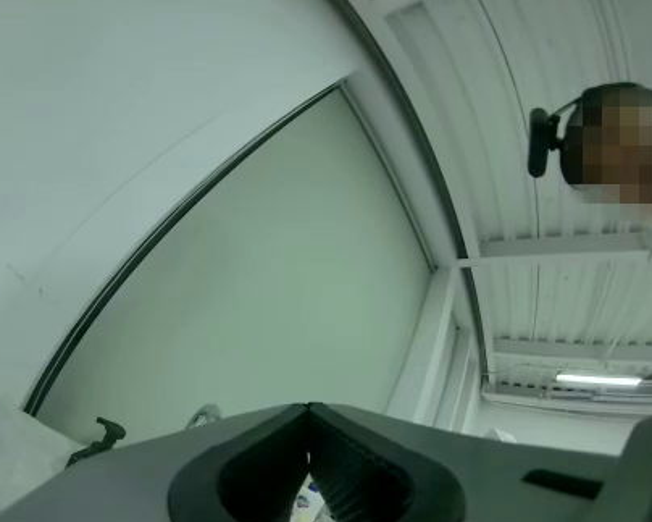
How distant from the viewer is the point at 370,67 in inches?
45.92

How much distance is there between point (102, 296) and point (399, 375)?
63.05 inches

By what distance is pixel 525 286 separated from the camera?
2016mm

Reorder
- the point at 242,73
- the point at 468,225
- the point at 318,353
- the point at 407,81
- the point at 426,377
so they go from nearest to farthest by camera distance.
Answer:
the point at 242,73, the point at 318,353, the point at 407,81, the point at 426,377, the point at 468,225

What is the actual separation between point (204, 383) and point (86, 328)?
13.62 inches

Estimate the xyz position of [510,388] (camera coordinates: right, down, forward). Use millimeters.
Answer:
(3028, 1948, 3112)

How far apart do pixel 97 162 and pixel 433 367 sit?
1.859m

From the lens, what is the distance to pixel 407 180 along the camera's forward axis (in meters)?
1.546

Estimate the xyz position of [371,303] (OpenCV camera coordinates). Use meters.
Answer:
(0.244, 0.218, 1.260)

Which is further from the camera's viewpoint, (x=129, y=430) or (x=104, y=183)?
(x=129, y=430)

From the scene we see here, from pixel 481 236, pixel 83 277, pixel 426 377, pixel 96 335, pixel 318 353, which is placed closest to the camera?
pixel 83 277

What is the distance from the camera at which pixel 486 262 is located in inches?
72.37

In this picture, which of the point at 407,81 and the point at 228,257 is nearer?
the point at 228,257

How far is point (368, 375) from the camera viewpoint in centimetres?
119.9

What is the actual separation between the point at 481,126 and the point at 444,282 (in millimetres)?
1131

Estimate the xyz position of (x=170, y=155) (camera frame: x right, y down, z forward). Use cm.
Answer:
(-31.5, -22.6, 43.1)

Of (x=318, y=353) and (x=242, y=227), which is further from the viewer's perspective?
(x=318, y=353)

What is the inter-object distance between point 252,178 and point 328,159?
0.442m

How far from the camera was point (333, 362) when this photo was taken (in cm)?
100.0

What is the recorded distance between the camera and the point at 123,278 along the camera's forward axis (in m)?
0.471

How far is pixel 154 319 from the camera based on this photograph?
51.4cm

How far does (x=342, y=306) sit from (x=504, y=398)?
3809 mm

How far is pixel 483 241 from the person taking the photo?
193.2 centimetres
